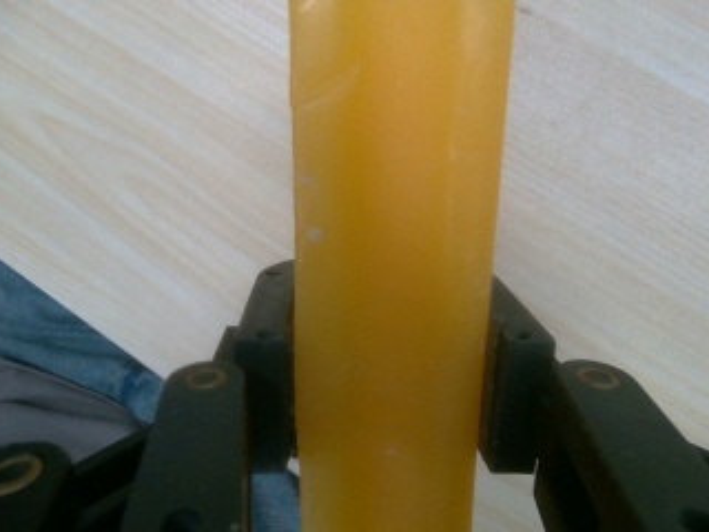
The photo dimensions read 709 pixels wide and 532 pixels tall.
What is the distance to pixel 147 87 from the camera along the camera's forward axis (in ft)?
0.592

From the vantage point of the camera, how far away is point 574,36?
155mm

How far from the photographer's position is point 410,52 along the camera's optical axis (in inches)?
2.52

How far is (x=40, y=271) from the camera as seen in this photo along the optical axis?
0.651 feet

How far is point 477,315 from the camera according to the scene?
77mm

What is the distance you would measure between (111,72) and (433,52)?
0.540ft

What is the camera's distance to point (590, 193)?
0.162 meters

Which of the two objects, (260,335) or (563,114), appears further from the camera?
(563,114)

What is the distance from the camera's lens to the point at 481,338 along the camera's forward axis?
0.260ft

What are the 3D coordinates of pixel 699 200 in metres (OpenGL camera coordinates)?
(0.108, 0.020, -0.156)

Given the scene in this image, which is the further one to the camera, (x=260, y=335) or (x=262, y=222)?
(x=262, y=222)

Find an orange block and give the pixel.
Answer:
[395, 222]

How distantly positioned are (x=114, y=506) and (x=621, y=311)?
16.0 cm

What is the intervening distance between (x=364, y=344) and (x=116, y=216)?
0.508ft

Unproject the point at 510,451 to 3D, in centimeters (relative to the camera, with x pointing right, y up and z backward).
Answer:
(2.5, -3.0, -7.9)

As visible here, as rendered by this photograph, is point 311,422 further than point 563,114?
No

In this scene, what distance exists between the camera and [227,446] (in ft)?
0.185
